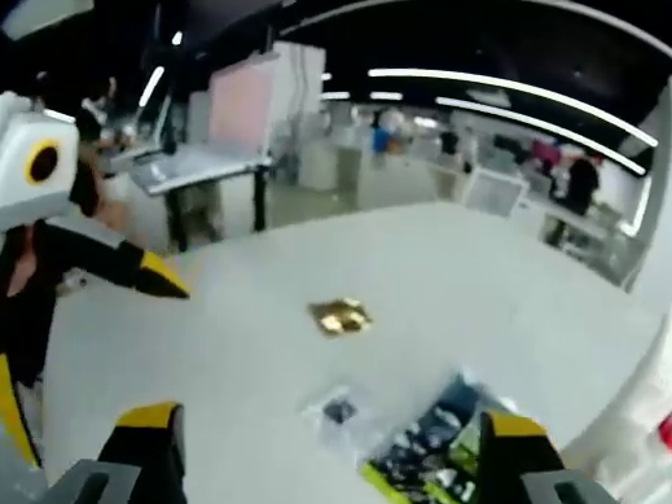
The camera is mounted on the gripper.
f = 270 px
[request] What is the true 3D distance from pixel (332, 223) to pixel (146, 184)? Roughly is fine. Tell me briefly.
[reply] About 40 cm.
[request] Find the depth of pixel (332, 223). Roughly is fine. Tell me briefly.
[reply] 62 cm.
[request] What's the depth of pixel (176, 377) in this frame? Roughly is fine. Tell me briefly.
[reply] Around 21 cm.
